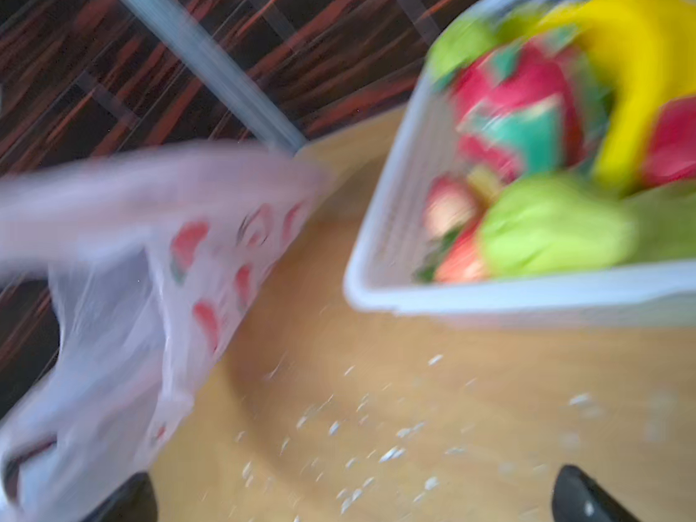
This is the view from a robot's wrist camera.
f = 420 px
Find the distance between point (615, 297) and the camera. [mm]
180 mm
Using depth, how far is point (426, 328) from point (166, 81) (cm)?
72.8 cm
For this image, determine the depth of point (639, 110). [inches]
10.3 in
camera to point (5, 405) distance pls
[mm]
669 mm
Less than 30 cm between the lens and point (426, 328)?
no
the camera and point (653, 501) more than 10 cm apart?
yes
